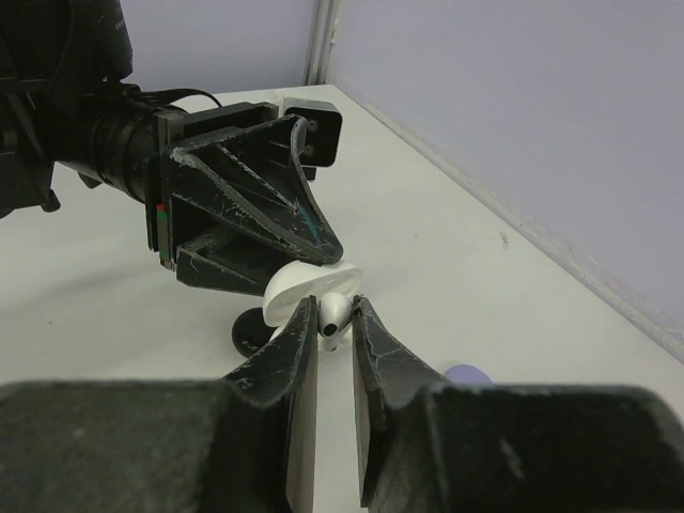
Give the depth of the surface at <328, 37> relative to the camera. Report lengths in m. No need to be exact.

I'd estimate 0.74 metres.

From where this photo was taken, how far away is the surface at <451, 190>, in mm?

I'd say 597 millimetres.

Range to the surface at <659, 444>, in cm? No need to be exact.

Roughly 3 centimetres.

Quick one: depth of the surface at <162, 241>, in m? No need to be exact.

Maybe 0.20 metres.

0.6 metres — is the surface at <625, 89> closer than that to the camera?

yes

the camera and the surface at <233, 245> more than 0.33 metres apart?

no

